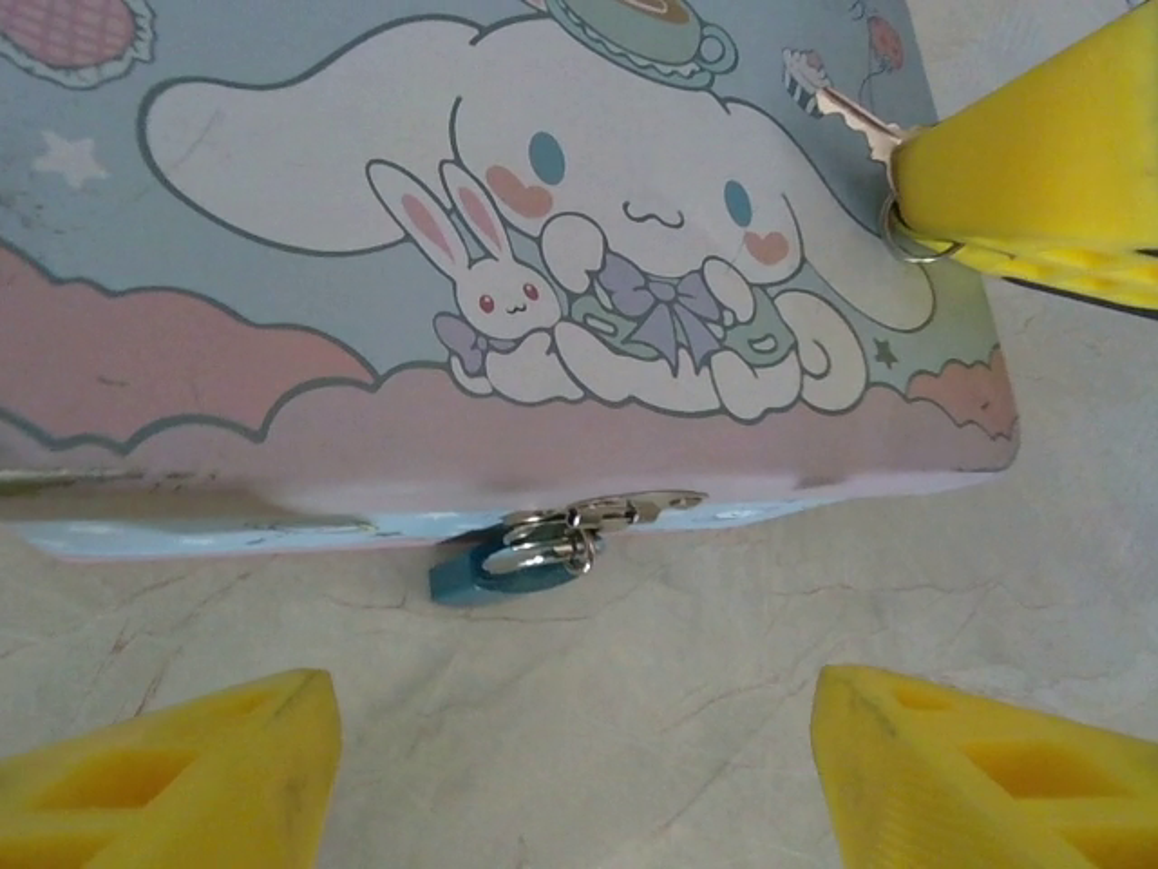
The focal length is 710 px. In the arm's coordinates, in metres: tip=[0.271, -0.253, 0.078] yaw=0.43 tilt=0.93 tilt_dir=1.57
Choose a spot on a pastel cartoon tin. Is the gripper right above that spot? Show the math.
Pastel cartoon tin: pixel (364, 218)
Where the gripper would land: (426, 707)
Error right in the picture: about -0.036 m
Error up in the picture: about 0.053 m
Picture right, in the arm's axes = (cos(yaw), sin(yaw)) = (cos(0.43), sin(0.43)) = (0.909, 0.417)
Picture up, in the arm's axes = (-sin(yaw), cos(yaw)) = (-0.417, 0.909)
Move = error right * picture right + error up * picture up = -0.036 * (0.909, 0.417) + 0.053 * (-0.417, 0.909) = (-0.055, 0.033) m
Target = tip + move = (0.271, -0.253) + (-0.055, 0.033) = (0.216, -0.220) m
Distance to move = sqrt((-0.055)^2 + 0.033^2) = 0.064 m
Lined up (within 0.02 m)? 0.064 >= 0.02, so no
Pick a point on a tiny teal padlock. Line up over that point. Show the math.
Tiny teal padlock: pixel (493, 567)
Where the gripper would land: (426, 707)
Error right in the picture: about 0.001 m
Error up in the picture: about 0.023 m
Picture right, in the arm's axes = (cos(yaw), sin(yaw)) = (cos(0.43), sin(0.43)) = (0.909, 0.417)
Picture up, in the arm's axes = (-sin(yaw), cos(yaw)) = (-0.417, 0.909)
Move = error right * picture right + error up * picture up = 0.001 * (0.909, 0.417) + 0.023 * (-0.417, 0.909) = (-0.009, 0.021) m
Target = tip + move = (0.271, -0.253) + (-0.009, 0.021) = (0.262, -0.232) m
Distance to move = sqrt((-0.009)^2 + 0.021^2) = 0.023 m
Already lined up (within 0.02 m)? 0.023 >= 0.02, so no
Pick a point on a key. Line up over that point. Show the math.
Key: pixel (842, 113)
Where the gripper would land: (426, 707)
Error right in the picture: about 0.049 m
Error up in the picture: about 0.106 m
Picture right, in the arm's axes = (cos(yaw), sin(yaw)) = (cos(0.43), sin(0.43)) = (0.909, 0.417)
Picture up, in the arm's axes = (-sin(yaw), cos(yaw)) = (-0.417, 0.909)
Move = error right * picture right + error up * picture up = 0.049 * (0.909, 0.417) + 0.106 * (-0.417, 0.909) = (0.000, 0.117) m
Target = tip + move = (0.271, -0.253) + (0.000, 0.117) = (0.271, -0.136) m
Distance to move = sqrt(0.000^2 + 0.117^2) = 0.117 m
Already lined up (within 0.02 m)? 0.117 >= 0.02, so no
